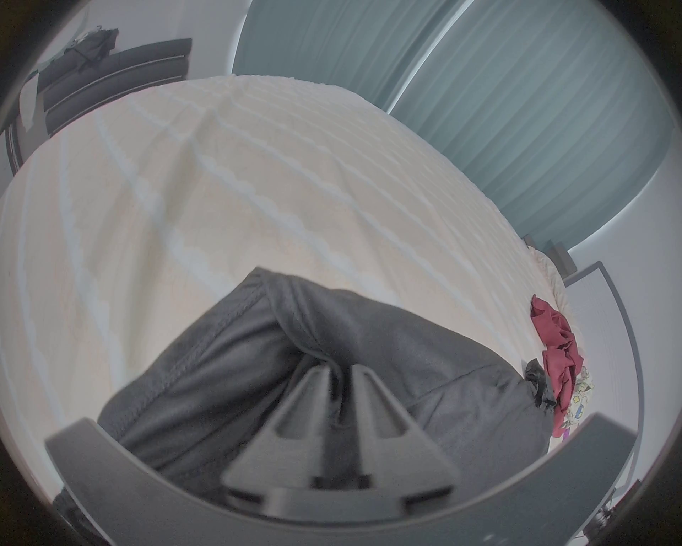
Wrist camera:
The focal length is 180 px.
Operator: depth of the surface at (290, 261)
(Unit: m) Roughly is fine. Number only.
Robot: 0.13
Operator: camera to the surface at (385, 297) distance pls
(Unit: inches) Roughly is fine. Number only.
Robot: 6
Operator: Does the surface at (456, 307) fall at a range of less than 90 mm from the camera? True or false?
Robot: false
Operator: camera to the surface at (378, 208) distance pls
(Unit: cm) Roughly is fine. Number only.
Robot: 22
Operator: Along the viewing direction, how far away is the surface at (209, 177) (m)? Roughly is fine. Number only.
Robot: 0.14
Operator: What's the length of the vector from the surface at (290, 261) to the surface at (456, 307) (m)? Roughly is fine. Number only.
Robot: 0.19
